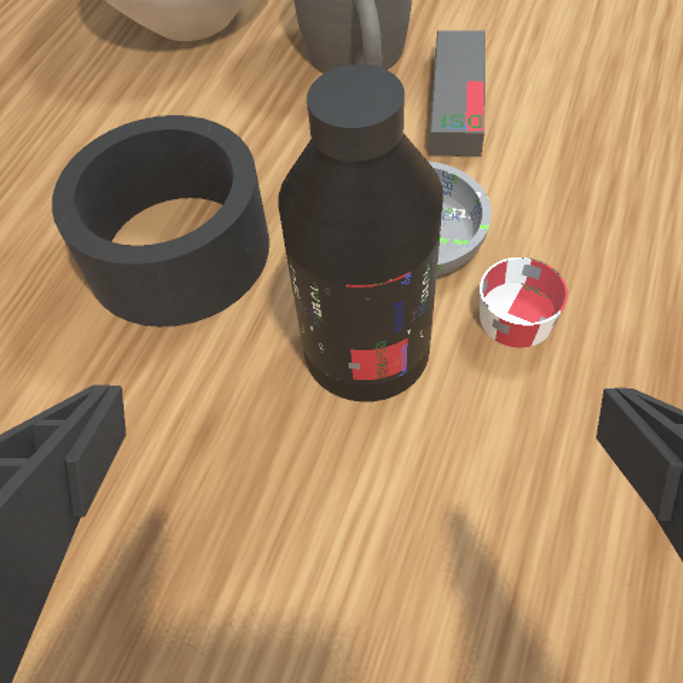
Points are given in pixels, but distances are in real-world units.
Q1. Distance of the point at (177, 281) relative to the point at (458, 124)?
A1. 7.0 inches

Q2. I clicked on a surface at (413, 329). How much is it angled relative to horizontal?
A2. 90°

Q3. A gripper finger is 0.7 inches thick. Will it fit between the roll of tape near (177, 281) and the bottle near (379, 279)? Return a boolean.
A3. true

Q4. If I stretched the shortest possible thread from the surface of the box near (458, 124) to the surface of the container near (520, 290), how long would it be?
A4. 3.5 inches

